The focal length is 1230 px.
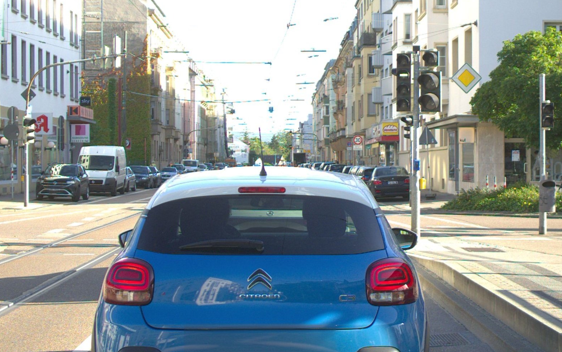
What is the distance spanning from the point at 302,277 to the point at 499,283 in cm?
672

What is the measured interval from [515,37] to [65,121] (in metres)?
23.3

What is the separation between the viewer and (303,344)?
588 centimetres

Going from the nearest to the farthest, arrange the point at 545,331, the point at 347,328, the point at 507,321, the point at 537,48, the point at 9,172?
1. the point at 347,328
2. the point at 545,331
3. the point at 507,321
4. the point at 537,48
5. the point at 9,172

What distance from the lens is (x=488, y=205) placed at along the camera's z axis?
39673mm

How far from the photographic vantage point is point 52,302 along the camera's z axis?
13571 mm

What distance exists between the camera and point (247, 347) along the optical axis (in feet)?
19.2

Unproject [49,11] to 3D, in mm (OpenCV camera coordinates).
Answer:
(-11684, -8213, 62196)

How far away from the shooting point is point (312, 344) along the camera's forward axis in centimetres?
587

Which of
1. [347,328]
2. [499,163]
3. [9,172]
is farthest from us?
[9,172]

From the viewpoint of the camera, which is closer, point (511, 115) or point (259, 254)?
point (259, 254)

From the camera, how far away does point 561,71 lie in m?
38.0

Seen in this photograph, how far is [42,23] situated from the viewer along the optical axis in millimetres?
60773

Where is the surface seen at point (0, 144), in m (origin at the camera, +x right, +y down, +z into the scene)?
(-11.79, -1.30, 51.94)

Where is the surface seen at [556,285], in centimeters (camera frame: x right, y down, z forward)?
(274, 108, 1220)

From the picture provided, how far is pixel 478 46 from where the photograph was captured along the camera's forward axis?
5154 cm

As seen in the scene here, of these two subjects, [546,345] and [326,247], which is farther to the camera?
[546,345]

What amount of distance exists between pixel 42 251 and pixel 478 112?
93.2 feet

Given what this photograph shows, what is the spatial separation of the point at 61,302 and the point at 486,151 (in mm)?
36947

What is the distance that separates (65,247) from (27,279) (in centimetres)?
648

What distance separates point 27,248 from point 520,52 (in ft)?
75.0

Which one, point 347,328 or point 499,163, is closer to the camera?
point 347,328

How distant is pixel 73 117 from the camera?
5981 centimetres
